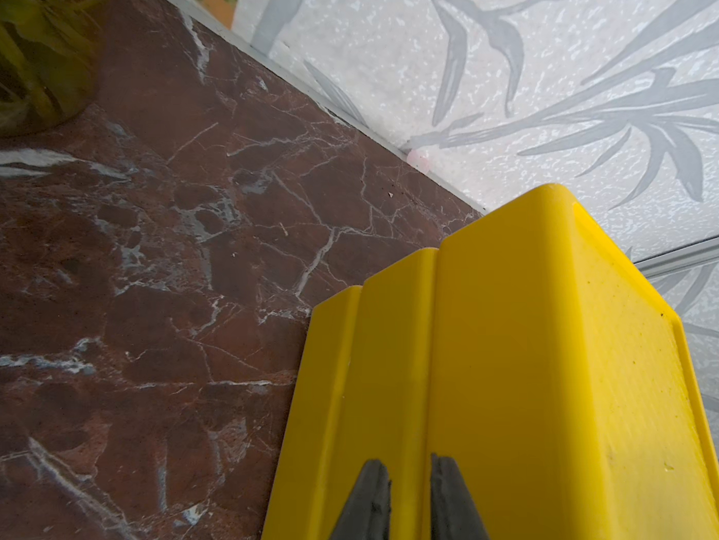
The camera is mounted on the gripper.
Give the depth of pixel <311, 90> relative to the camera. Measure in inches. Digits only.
15.8
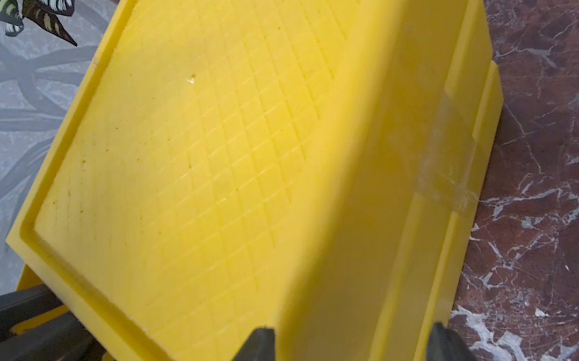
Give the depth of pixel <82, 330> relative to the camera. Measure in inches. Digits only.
6.7
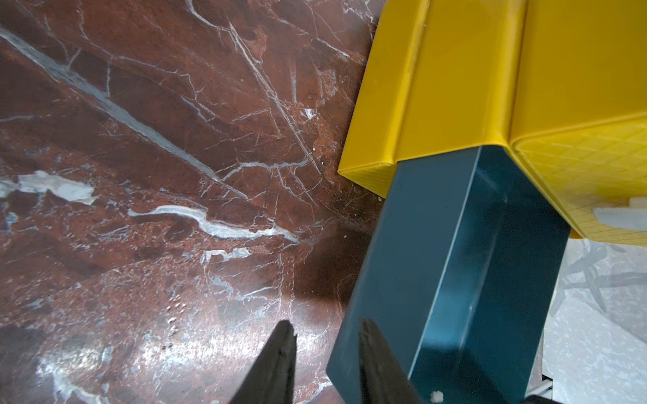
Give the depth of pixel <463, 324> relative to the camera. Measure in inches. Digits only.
10.1
